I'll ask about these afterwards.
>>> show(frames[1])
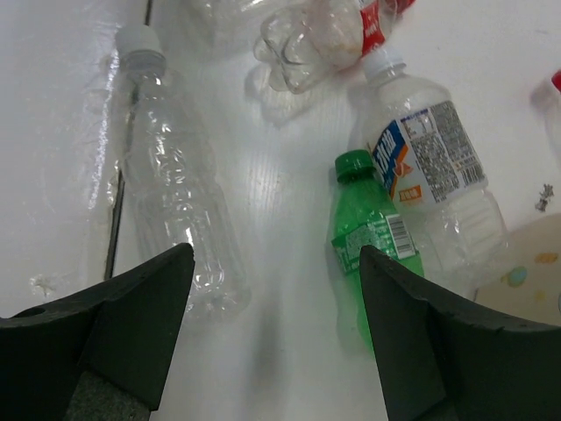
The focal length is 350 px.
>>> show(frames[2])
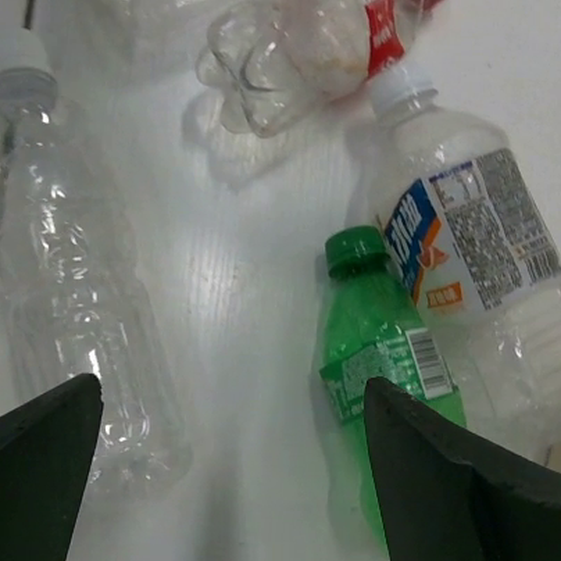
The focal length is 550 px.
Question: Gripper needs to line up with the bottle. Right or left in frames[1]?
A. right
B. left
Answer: B.

